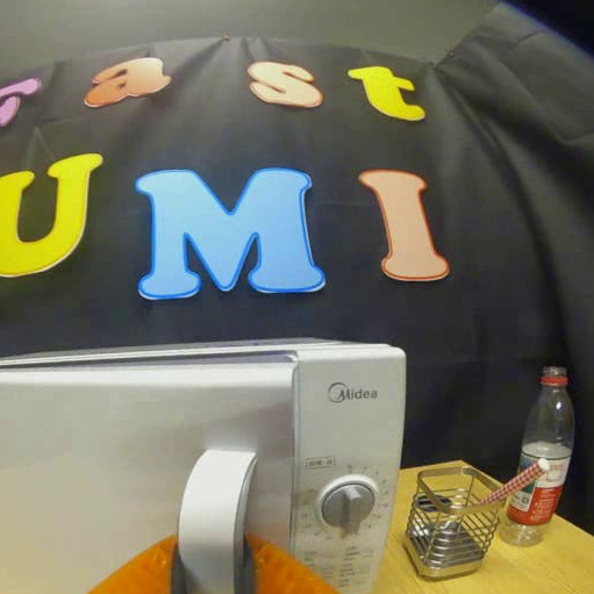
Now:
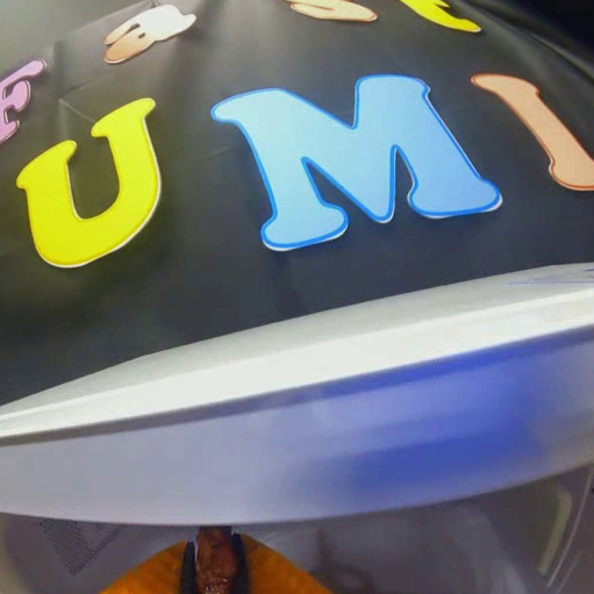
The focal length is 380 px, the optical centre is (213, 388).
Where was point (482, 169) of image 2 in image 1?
[319, 258]
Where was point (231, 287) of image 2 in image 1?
[108, 316]
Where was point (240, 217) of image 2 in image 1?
[130, 267]
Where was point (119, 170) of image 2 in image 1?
[58, 209]
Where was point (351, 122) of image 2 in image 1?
[232, 209]
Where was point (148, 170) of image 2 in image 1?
[78, 216]
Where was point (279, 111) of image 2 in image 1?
[182, 190]
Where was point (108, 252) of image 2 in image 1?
[32, 272]
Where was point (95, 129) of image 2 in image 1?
[51, 169]
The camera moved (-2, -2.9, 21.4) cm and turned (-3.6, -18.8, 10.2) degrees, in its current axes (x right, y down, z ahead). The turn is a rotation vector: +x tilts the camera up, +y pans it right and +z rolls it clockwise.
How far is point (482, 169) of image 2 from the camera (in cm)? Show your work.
In image 1: (319, 258)
Lens distortion: too large to triangulate
Depth by eye ≈ 31.5 cm
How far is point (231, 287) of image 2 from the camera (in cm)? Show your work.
In image 1: (108, 316)
Lens distortion: too large to triangulate
Depth by eye ≈ 46.9 cm
